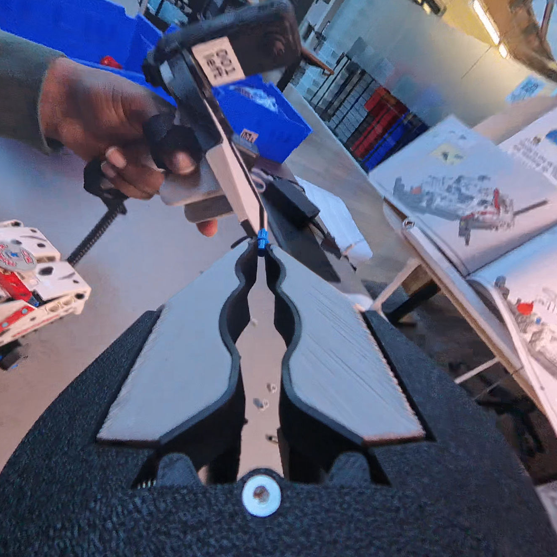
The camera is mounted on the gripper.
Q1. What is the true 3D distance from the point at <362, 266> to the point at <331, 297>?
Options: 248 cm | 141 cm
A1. 248 cm

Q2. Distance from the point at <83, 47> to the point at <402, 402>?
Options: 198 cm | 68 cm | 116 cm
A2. 68 cm

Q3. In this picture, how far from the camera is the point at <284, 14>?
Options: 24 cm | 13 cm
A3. 24 cm

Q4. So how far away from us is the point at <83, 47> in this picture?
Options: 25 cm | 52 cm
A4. 52 cm

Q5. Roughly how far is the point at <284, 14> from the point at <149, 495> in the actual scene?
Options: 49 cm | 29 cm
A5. 29 cm

